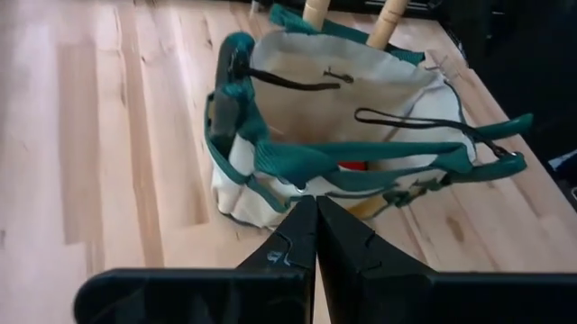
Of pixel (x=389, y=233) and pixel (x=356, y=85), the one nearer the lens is pixel (x=356, y=85).
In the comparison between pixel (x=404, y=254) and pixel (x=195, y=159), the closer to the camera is pixel (x=404, y=254).
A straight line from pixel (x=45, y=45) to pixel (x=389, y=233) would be 429 millimetres long.
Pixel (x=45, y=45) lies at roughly 311 millimetres from the camera.
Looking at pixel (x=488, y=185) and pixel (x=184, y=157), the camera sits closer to pixel (x=184, y=157).
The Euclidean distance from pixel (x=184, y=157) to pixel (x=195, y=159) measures 11 millimetres.
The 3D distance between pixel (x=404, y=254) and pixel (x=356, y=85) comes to 210 millimetres.
